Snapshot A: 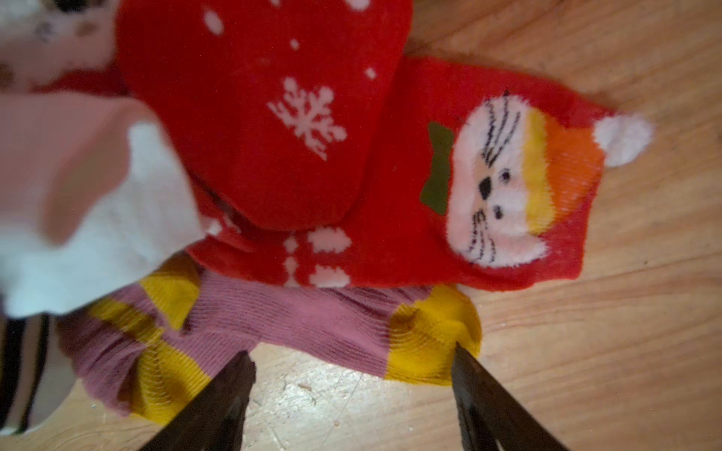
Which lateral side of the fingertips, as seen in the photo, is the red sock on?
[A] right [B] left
[A] right
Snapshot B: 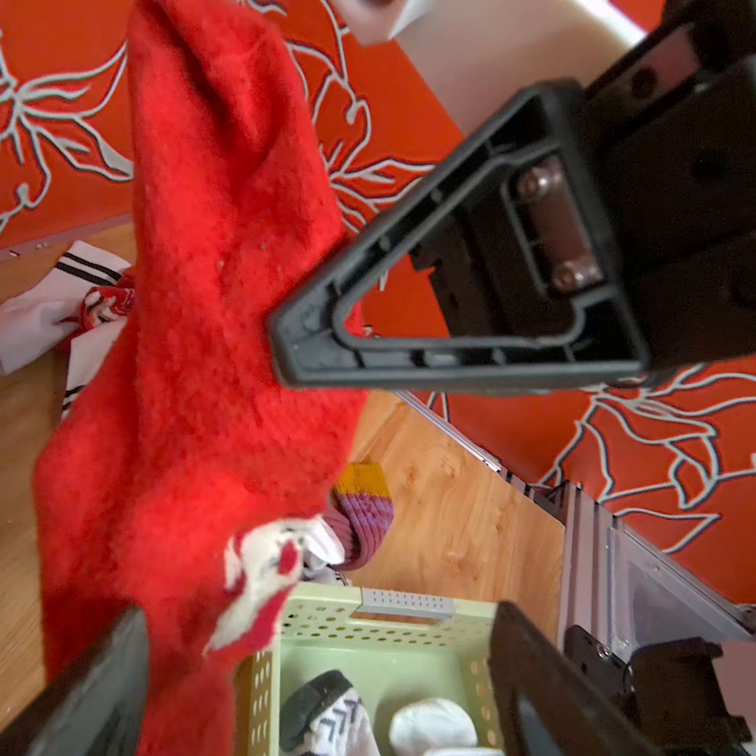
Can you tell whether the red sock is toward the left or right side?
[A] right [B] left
[B] left
